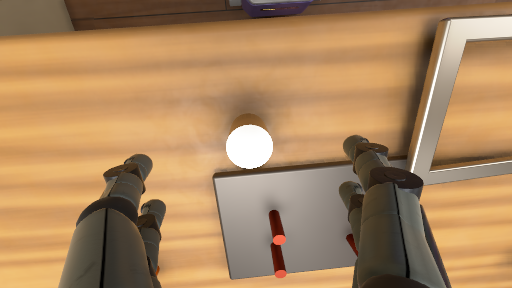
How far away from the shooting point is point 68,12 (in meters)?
0.93

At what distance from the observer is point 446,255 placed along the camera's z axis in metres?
0.34

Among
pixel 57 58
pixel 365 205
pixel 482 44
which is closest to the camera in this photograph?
pixel 365 205

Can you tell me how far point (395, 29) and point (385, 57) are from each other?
2.9cm

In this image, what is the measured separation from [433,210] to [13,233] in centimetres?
64.7

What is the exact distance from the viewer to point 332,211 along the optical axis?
27.0 cm

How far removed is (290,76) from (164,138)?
174mm

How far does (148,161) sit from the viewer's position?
0.395ft

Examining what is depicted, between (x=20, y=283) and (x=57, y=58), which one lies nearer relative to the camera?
(x=57, y=58)

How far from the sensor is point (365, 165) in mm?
90

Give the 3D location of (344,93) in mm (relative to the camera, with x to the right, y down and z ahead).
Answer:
(110, -63, 228)

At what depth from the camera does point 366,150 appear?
100 mm

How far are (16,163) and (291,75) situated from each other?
0.36 meters

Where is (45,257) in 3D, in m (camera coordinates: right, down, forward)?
(-0.329, 0.178, 0.287)

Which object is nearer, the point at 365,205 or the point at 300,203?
the point at 365,205

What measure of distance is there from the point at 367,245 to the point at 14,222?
44.0 cm

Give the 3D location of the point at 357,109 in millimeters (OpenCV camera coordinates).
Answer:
(130, -44, 236)

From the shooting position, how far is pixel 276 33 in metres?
0.20

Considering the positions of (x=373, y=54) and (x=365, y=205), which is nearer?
(x=365, y=205)

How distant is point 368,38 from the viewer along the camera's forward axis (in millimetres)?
208

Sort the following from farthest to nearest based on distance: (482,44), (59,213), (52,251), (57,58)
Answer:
(52,251)
(59,213)
(482,44)
(57,58)

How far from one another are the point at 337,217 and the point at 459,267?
0.31 meters

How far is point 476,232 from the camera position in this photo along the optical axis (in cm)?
32.4
